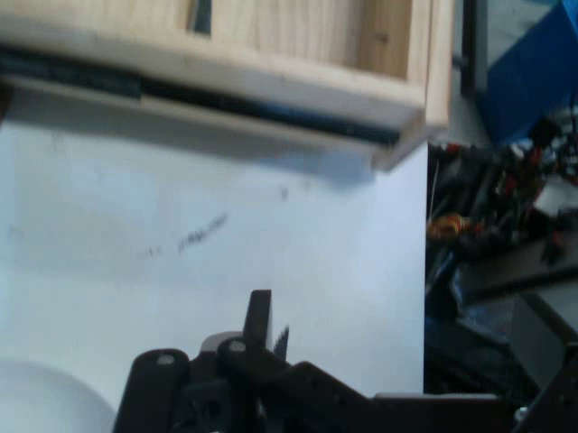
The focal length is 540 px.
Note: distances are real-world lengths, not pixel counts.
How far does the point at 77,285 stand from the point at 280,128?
17.3 centimetres

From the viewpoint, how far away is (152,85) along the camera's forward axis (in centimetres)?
33.8

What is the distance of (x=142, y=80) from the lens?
0.336 m

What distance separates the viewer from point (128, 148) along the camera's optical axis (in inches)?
15.90

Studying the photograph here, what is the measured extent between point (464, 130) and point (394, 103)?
86.8 centimetres

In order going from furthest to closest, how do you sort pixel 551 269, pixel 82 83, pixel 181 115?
pixel 551 269, pixel 181 115, pixel 82 83

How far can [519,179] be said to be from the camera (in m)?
0.731

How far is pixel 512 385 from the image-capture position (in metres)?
0.753

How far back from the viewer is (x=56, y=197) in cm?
38.2

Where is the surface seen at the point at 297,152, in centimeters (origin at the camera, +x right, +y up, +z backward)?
(0.6, 5.0, -43.5)

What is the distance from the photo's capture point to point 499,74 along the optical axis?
115.5 cm

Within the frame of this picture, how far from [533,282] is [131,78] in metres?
0.478

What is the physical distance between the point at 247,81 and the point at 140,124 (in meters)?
0.121

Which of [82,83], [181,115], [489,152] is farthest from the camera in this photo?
[489,152]

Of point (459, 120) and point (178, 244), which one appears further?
point (459, 120)

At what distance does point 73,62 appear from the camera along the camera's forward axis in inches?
12.84

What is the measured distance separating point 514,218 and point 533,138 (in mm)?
150

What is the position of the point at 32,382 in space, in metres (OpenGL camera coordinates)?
(-0.157, -0.102, -0.338)

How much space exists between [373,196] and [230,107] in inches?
5.79

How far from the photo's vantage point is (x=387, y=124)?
361 mm

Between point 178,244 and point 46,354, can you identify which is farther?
point 178,244

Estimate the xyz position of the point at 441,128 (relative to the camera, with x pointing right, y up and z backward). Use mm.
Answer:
(95, 55, -346)

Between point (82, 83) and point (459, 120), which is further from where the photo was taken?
point (459, 120)
